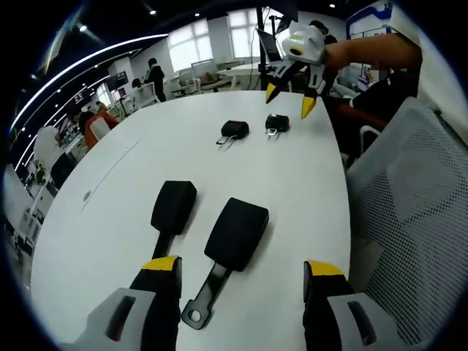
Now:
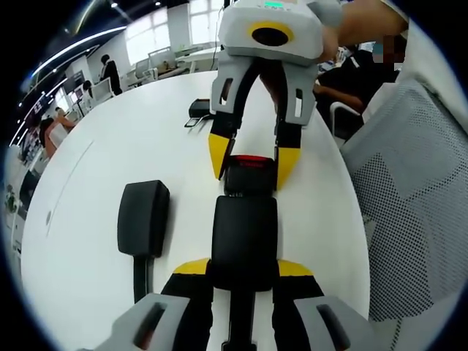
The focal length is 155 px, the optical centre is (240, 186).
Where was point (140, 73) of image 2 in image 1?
[184, 81]
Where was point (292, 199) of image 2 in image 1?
[291, 209]
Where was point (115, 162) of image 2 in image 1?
[157, 162]
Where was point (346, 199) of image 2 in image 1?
[342, 215]
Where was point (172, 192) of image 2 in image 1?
[199, 191]
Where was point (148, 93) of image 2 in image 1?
[188, 105]
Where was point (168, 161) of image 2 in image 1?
[200, 168]
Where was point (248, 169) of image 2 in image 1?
moved
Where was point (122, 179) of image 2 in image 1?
[161, 176]
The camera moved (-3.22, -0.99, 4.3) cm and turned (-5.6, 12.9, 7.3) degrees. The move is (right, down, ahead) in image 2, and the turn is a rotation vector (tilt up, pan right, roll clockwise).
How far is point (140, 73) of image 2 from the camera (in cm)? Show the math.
Same point in image 1: (184, 81)
Lens distortion: too large to triangulate
Estimated depth ≈ 206.3 cm
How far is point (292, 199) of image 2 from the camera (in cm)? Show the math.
Same point in image 1: (291, 209)
Lens distortion: small
With the camera's turn undone = (291, 209) rotated by (5.6, -12.9, -7.3) degrees = (256, 189)
Disparity in x = 256 - 292 = -36 px
Pixels from centre = 256 - 240 = 16 px
Depth = (focal length × move right - pixels from centre × move ahead) / disparity = (155 × (-3.22) - 16 × 4.3) / (-36) = (-499.1 - 68.8) / (-36) = -567.9 / (-36) = 15.8 cm
